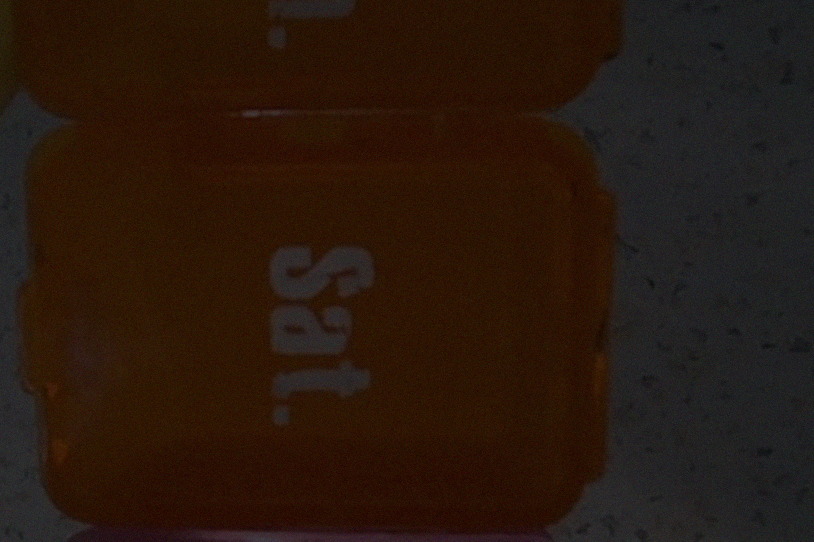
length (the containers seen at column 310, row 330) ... 4 cm
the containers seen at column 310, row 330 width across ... 3 cm
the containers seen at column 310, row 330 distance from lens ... 7 cm
